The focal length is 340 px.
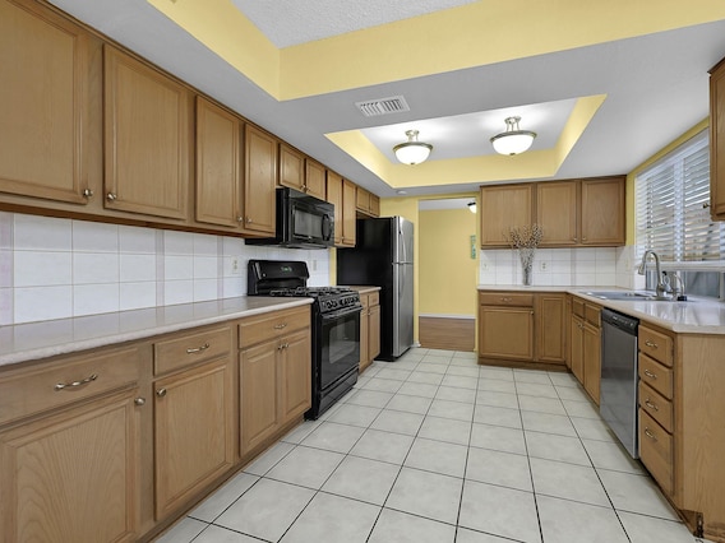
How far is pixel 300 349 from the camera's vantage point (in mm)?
2457

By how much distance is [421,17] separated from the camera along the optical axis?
181 cm

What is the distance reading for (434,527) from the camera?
1492 mm

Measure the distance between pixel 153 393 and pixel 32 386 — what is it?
41 centimetres

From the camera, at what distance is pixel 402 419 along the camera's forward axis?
2.54 m

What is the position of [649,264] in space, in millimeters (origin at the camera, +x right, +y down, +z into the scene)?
(2813, -69, 3195)

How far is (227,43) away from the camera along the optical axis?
1.76 metres

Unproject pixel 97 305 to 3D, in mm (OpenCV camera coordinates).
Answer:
(-1323, 170, 1791)

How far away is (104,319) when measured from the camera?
5.40ft

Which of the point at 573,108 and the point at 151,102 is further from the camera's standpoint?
the point at 573,108

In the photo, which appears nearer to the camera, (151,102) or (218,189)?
(151,102)

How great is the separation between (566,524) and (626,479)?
59cm

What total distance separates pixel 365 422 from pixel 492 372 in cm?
180

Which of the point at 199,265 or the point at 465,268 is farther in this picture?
the point at 465,268

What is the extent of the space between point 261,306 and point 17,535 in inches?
49.8

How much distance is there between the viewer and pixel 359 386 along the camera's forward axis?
129 inches

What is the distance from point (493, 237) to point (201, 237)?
10.8ft

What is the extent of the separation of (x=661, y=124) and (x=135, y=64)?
3249mm

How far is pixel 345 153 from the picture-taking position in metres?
3.11

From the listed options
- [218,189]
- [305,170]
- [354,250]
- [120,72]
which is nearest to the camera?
[120,72]

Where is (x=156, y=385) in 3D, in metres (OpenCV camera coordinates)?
(-0.83, 0.47, 1.44)

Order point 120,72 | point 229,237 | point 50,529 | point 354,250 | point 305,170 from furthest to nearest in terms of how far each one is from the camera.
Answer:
point 354,250, point 305,170, point 229,237, point 120,72, point 50,529

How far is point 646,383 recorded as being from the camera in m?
1.74
